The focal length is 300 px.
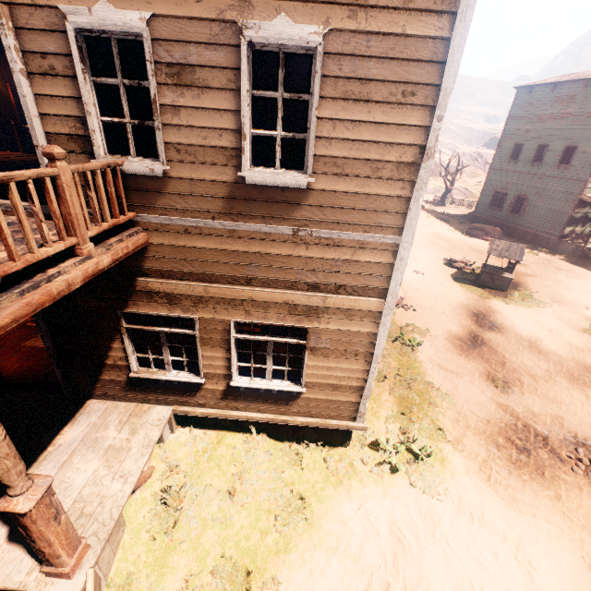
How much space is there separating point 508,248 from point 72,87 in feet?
57.0

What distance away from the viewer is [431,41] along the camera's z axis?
332 cm

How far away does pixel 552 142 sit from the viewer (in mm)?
22125

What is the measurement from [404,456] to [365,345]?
3361 millimetres

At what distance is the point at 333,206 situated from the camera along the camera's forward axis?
13.8ft

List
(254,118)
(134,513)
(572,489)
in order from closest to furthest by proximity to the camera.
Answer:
(134,513)
(572,489)
(254,118)

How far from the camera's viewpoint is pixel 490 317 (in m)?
12.8

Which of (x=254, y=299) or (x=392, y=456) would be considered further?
(x=392, y=456)

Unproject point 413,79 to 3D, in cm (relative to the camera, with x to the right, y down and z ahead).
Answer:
(139, -254, 348)

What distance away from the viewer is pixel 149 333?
27.7ft

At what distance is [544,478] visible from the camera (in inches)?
259

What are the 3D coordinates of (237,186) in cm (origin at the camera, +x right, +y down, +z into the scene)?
(-81, -154, 415)

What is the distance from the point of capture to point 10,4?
3.35 meters

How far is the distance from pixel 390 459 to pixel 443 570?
1.83m

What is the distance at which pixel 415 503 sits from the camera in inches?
232

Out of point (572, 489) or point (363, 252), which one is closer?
point (363, 252)

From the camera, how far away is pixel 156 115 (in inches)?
148

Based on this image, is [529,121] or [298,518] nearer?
[298,518]

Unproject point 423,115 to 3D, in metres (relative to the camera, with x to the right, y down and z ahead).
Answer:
(1.58, -2.22, 3.65)

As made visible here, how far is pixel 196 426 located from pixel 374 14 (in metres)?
7.64

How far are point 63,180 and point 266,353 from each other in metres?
3.88

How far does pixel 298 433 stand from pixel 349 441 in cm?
118

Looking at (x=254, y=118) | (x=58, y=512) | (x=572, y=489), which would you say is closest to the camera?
(x=58, y=512)
